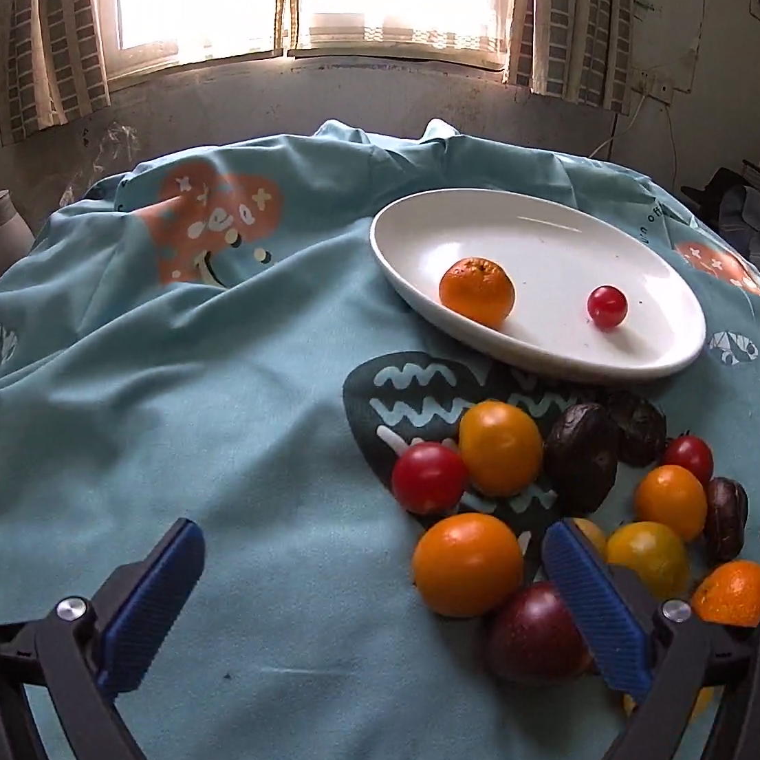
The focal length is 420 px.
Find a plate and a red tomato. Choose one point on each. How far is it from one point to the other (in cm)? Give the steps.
Plate: pixel (554, 251), depth: about 33.0 cm
Red tomato: pixel (428, 474), depth: about 16.1 cm
Difference across the image: about 21.0 cm
Depth difference = 33.0 - 16.1 = 16.9 cm
Distance = sqrt(difference across the image^2 + depth difference^2) = sqrt(21.0^2 + 16.9^2) = 27.0 cm
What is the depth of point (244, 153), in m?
0.306
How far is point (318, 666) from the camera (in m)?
0.126
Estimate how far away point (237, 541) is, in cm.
15.5
